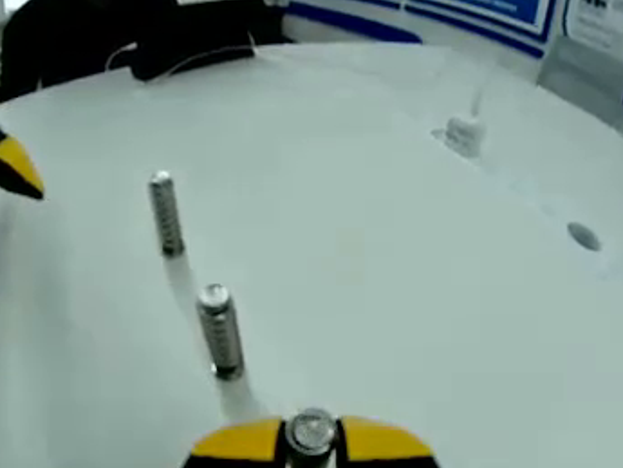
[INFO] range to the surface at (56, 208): 0.267 m.
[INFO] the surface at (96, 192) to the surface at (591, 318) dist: 0.404 m.
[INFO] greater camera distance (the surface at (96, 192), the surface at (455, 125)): The surface at (455, 125).
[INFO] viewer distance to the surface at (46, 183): 0.296 m.
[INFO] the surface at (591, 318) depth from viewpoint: 0.215 m.
